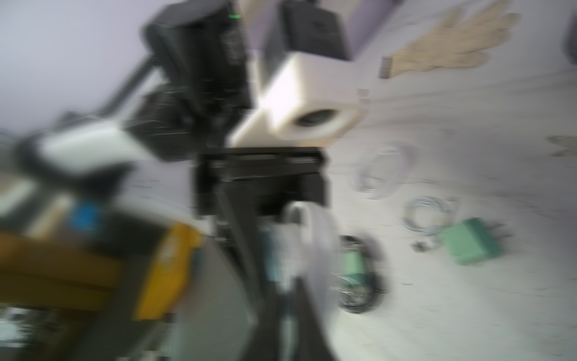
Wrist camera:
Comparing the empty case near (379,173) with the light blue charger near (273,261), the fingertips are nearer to the light blue charger.
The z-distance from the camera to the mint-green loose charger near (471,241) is 24.2 cm.
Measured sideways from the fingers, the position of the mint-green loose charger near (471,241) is 22.3 cm right.
